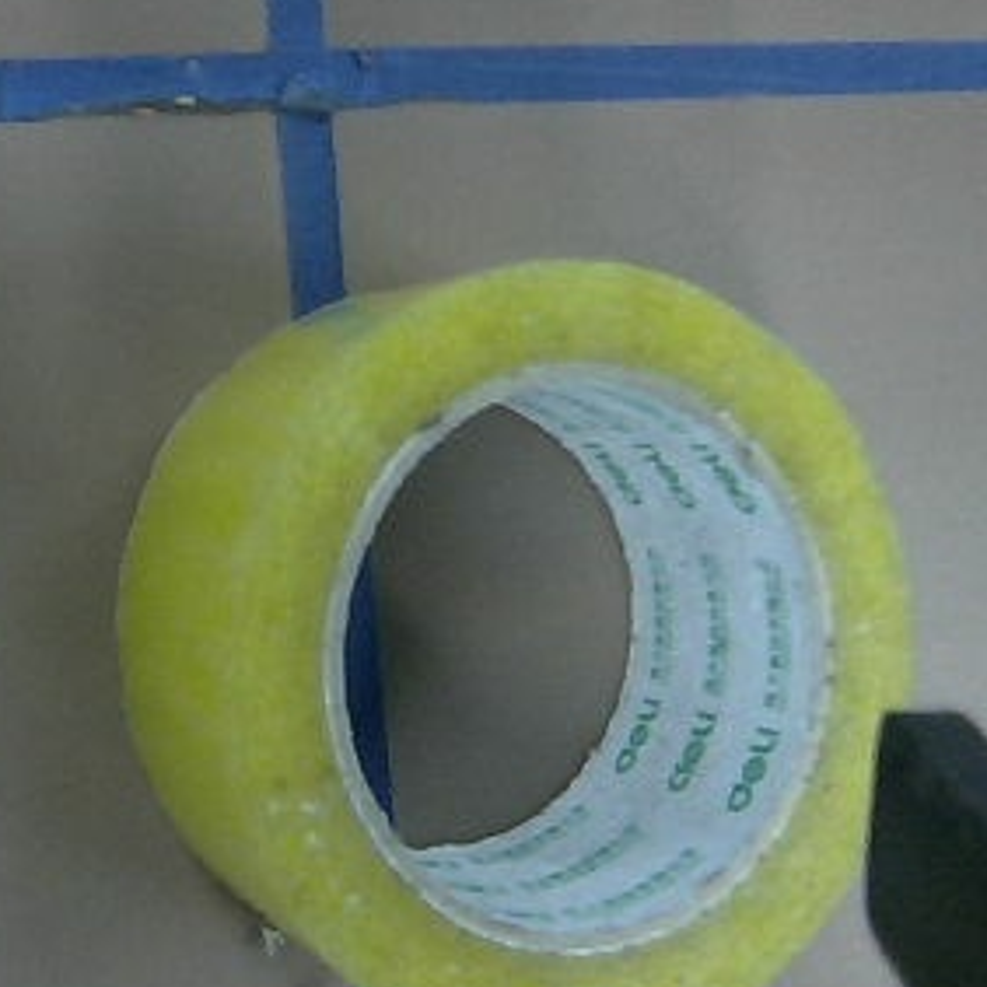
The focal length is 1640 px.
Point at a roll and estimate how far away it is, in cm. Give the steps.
Location: (600, 929)
Endpoints: (297, 937), (762, 332)
Size in the image = √((762 − 297)² + (937 − 332)²) = 763 px
Real size ≈ 10.9 cm
Distance from the camera = focal length × real size / size in the image = 1640 × 10.9 / 763 = 23.4 cm
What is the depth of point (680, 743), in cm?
26.5
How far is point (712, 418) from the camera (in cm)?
24.0
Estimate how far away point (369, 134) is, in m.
0.28
